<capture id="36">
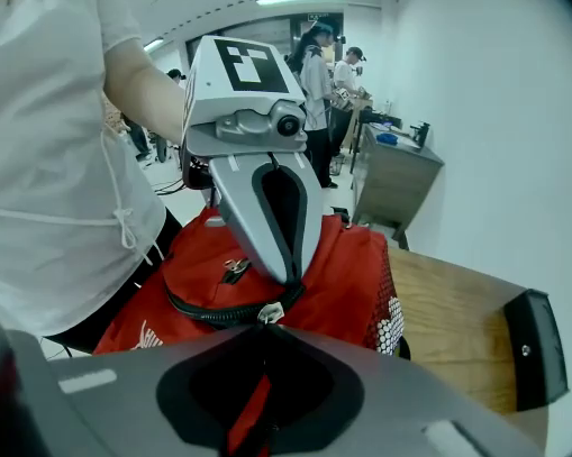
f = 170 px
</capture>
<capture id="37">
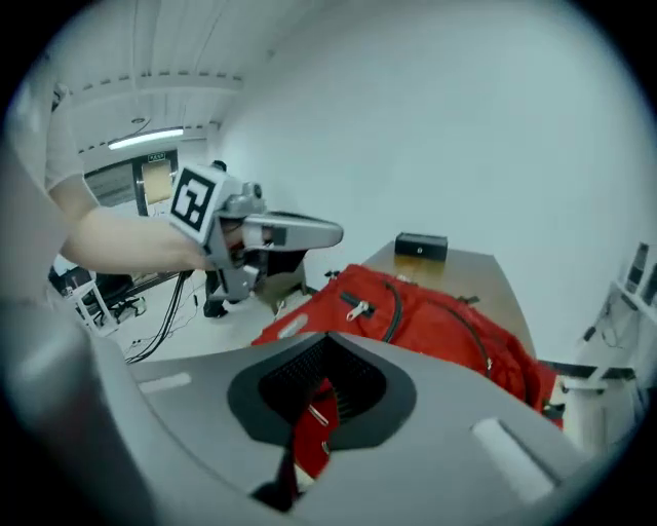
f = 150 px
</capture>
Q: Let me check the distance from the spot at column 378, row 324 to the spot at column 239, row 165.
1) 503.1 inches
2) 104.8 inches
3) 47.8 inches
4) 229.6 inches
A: 2) 104.8 inches
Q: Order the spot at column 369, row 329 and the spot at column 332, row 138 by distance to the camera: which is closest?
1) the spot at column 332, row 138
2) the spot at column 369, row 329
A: 2) the spot at column 369, row 329
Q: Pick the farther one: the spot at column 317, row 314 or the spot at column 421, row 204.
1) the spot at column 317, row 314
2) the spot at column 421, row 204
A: 2) the spot at column 421, row 204
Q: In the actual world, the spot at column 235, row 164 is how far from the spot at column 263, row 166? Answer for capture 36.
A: 0.9 inches
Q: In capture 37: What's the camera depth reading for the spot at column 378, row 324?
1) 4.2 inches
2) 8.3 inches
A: 2) 8.3 inches
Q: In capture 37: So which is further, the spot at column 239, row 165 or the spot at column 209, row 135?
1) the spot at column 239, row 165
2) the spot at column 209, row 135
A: 2) the spot at column 209, row 135
